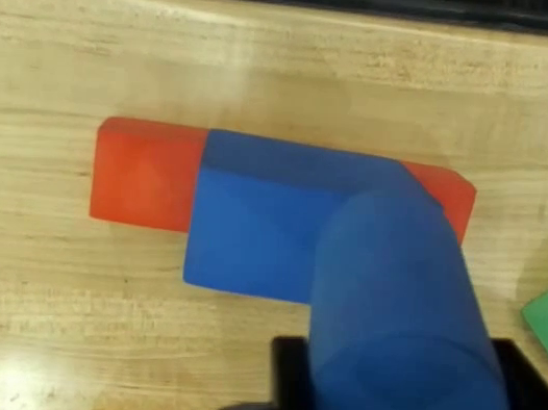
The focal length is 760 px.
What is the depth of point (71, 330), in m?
0.360
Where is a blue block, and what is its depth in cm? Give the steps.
Location: (407, 375)
Edges: (310, 362), (484, 327)
Apparent span = √((484 - 310)² + (362 - 327)²) = 177 px
Actual span ≈ 3.4 cm
Distance from the camera = focal length × actual span / apparent span = 760 × 3.4 / 177 = 14.6 cm
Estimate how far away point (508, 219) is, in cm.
33.9
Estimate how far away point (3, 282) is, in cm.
35.2
